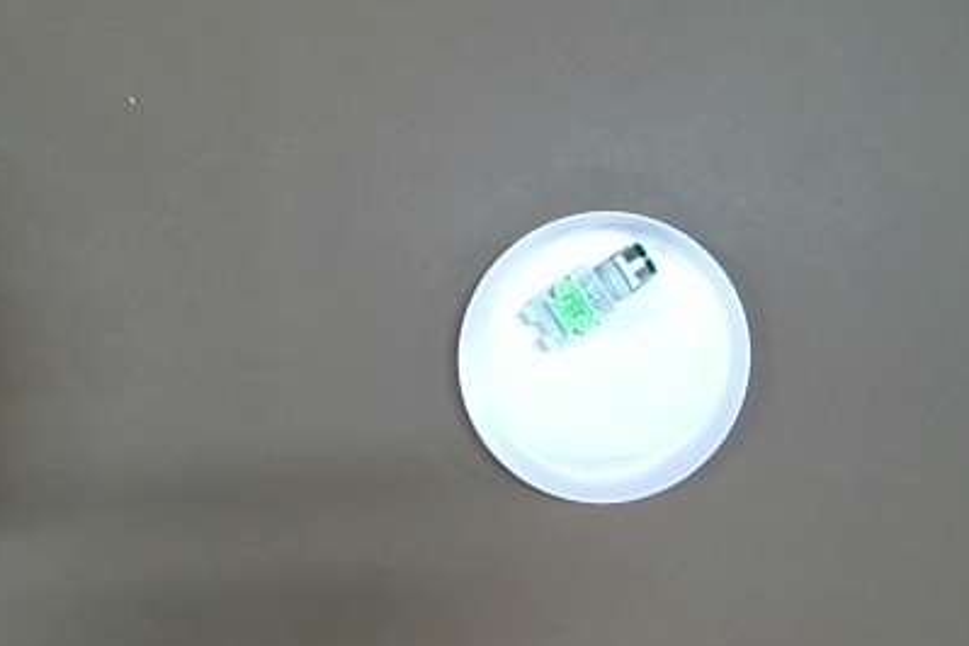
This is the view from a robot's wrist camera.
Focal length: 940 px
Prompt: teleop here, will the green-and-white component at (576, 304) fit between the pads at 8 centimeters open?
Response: yes

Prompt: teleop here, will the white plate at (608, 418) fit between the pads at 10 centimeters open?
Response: no

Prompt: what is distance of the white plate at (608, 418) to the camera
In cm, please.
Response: 61.1 centimeters

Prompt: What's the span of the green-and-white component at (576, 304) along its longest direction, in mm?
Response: 80 millimeters

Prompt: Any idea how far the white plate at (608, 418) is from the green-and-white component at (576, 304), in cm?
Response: 8.1 centimeters

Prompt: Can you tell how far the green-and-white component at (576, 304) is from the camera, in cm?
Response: 57.8 centimeters

